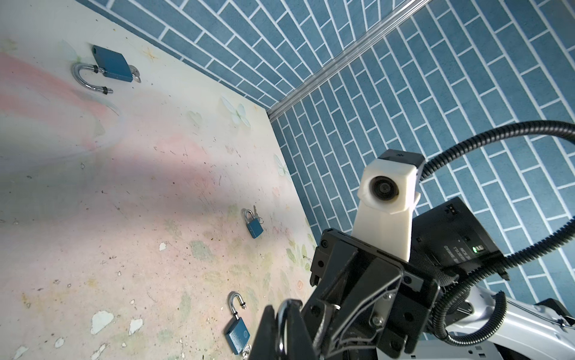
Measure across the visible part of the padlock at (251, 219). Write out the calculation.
Real span ≈ 6.6 cm
Edges: (249, 210), (257, 236)
Apparent span = √((257 − 249)² + (236 − 210)²) = 27 px
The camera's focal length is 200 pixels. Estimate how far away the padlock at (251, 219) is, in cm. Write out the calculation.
Distance = focal length × real span ÷ apparent span = 200 × 6.6 ÷ 27 = 48.9 cm
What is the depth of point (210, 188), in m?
0.419
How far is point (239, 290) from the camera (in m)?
0.385
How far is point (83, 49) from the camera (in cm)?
31.1
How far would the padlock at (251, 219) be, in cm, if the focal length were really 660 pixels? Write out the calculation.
Distance = focal length × real span ÷ apparent span = 660 × 6.6 ÷ 27 = 161.3 cm
